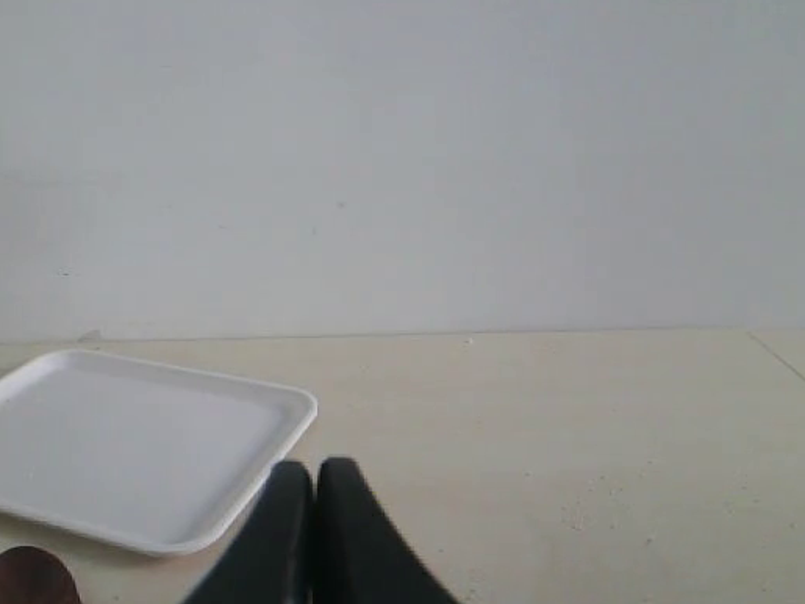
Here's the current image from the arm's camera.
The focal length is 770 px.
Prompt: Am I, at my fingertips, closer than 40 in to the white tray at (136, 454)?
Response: yes

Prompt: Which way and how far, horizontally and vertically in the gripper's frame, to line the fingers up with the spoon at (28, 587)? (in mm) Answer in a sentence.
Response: The sideways and vertical offset from the gripper's axis to the spoon at (28, 587) is 148 mm to the left and 205 mm down.

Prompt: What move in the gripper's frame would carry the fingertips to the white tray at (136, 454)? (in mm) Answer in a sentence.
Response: The TCP reaches the white tray at (136, 454) after a tool-frame translation of 121 mm to the left, 209 mm down and 365 mm forward.

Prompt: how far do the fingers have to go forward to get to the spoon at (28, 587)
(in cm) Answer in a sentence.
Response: Projected onto the approach axis, the distance from the fingertips to the spoon at (28, 587) comes to 22.9 cm.

